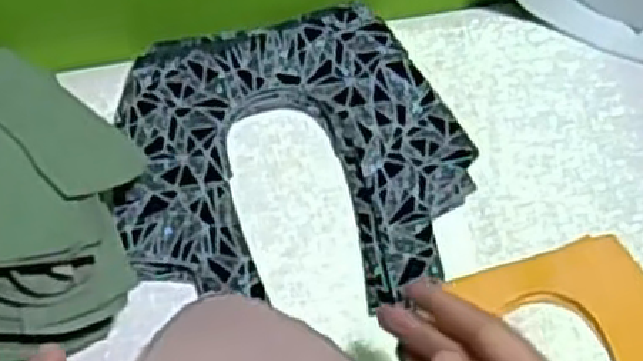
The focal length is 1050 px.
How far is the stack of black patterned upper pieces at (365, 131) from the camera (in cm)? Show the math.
Edges: (115, 193), (471, 191)
Physical span ~ 20.1 cm
Span in the image = sqrt((471 - 115)**2 + (193 - 191)**2) = 356 px
Depth = focal length * physical span / span in the image = 1050 * 20.1 / 356 = 59.3 cm
